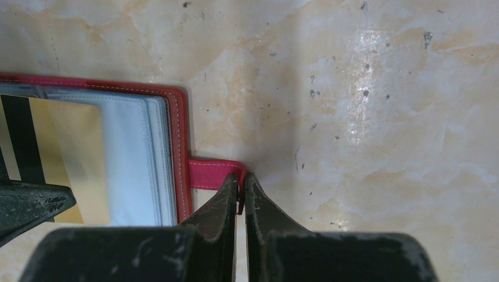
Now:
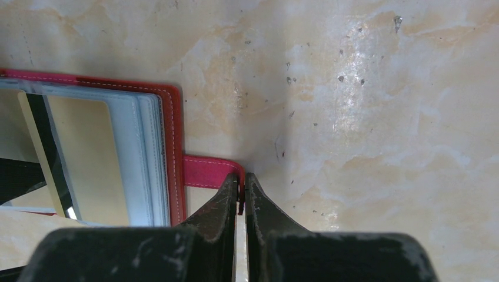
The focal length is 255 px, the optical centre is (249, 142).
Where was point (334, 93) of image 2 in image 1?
[358, 107]
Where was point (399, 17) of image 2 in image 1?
[430, 33]
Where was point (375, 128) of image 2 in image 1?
[398, 144]
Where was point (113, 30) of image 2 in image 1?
[139, 39]
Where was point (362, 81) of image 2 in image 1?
[388, 97]
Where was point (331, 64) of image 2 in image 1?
[356, 79]
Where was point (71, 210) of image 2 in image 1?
moved
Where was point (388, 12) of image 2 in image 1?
[418, 28]
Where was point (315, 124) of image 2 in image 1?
[336, 138]
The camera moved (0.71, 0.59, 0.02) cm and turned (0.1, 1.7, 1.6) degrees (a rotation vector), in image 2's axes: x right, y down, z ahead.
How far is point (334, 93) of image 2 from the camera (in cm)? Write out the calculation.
In image 1: (358, 107)
Lens distortion: small
Without the rotation = (358, 107) rotated by (-0.1, -1.7, -1.6) degrees = (348, 105)
Parallax in x = 348 - 334 = 14 px
Pixels from centre = 348 - 249 = 99 px
Depth = (focal length · move right - pixels from centre · move ahead) / parallax = (255 · 0.71 - 99 · 0.02) / 14 = (181.05 - 1.98) / 14 = 179.07 / 14 = 12.8 cm
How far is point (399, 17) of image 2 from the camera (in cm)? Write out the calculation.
In image 1: (430, 33)
Lens distortion: small
Without the rotation = (430, 33) rotated by (-0.1, -1.7, -1.6) degrees = (416, 31)
Parallax in x = 416 - 399 = 17 px
Pixels from centre = 416 - 249 = 167 px
Depth = (focal length · move right - pixels from centre · move ahead) / parallax = (255 · 0.71 - 167 · 0.02) / 17 = (181.05 - 3.34) / 17 = 177.71 / 17 = 10.5 cm
